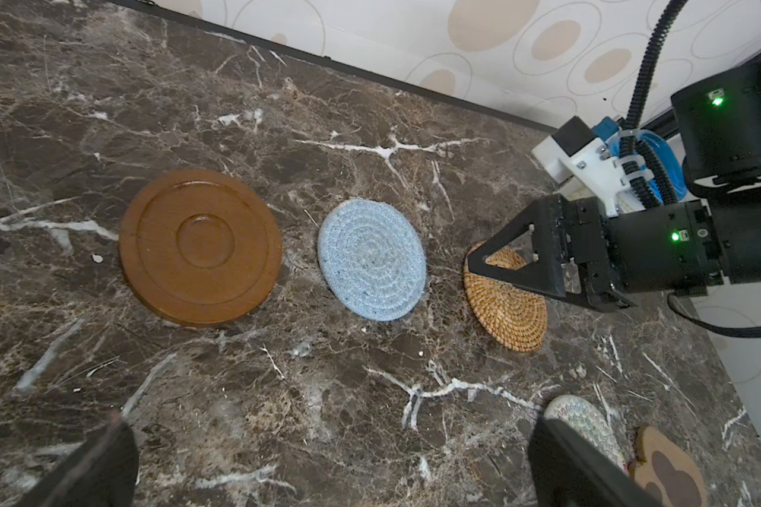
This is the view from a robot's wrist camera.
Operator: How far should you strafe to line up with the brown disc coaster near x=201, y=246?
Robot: 92mm left to line up with the brown disc coaster near x=201, y=246.
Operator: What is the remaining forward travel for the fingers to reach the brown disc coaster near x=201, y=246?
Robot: 179mm from the fingertips.
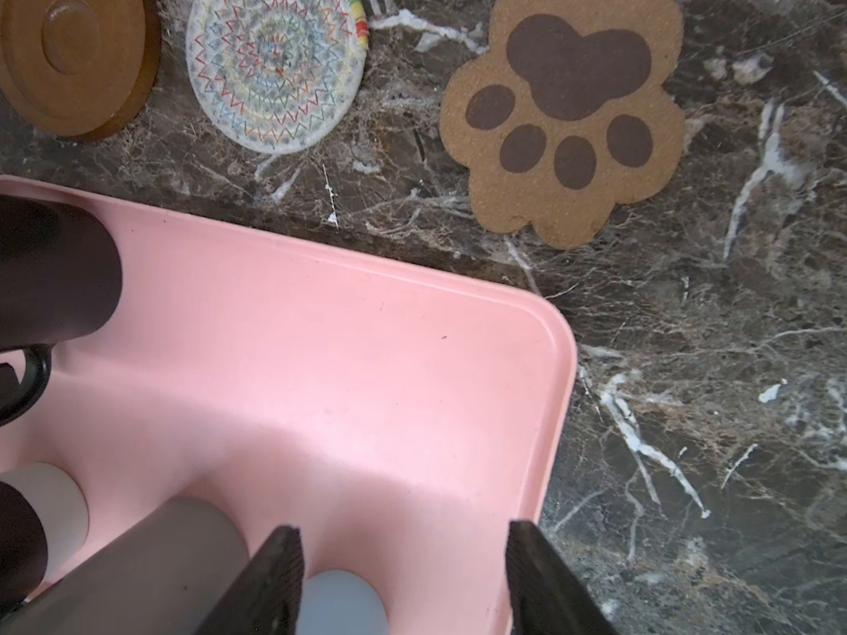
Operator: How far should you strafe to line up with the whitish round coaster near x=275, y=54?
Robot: 72mm left to line up with the whitish round coaster near x=275, y=54.
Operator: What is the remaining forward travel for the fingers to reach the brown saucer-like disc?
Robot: 220mm from the fingertips.
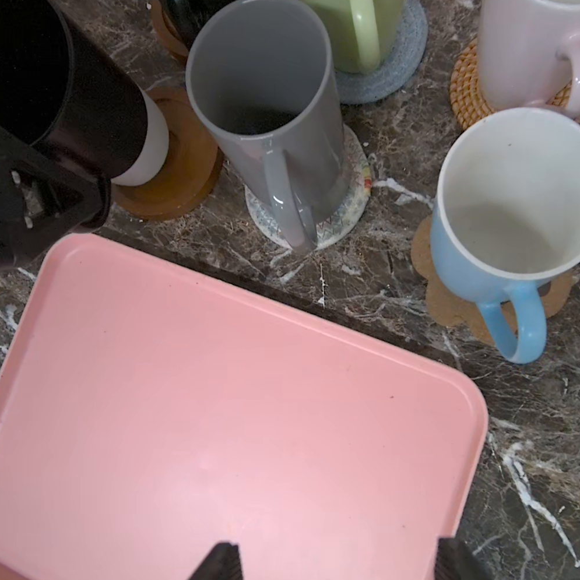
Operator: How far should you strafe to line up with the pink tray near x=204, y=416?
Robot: 108mm left to line up with the pink tray near x=204, y=416.
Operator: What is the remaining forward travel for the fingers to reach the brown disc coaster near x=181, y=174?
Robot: 293mm from the fingertips.
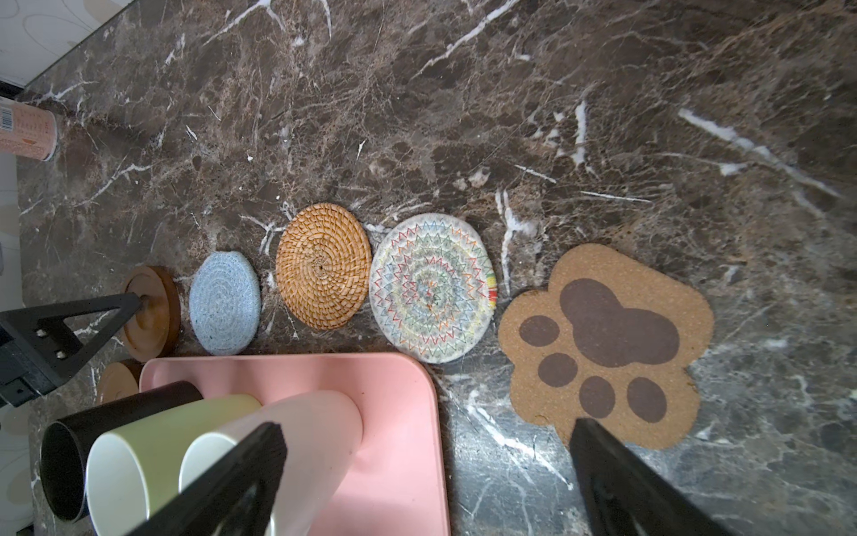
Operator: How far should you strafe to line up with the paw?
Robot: 111mm right to line up with the paw.
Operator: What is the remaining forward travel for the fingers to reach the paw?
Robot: 89mm from the fingertips.
